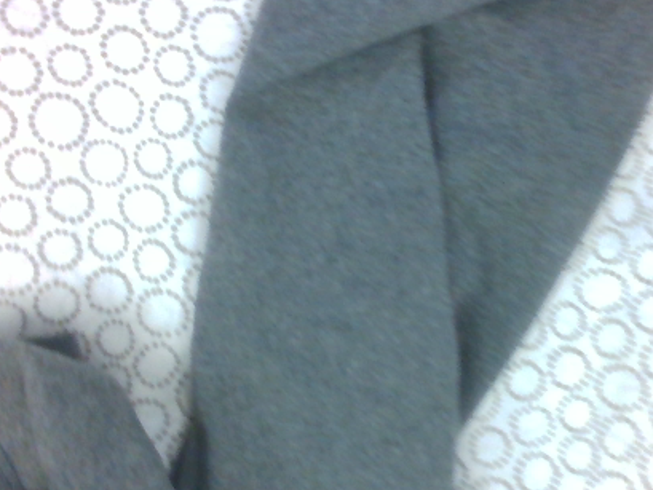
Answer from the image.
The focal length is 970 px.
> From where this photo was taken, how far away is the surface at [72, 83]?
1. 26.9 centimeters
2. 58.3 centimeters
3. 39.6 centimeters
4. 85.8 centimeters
1
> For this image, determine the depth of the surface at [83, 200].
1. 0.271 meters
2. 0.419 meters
1
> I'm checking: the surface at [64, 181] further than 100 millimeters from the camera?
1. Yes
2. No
1
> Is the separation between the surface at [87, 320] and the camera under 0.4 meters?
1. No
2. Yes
2
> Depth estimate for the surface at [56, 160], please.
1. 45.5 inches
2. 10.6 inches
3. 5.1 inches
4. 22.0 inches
2
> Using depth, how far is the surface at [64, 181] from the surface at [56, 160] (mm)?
6 millimeters
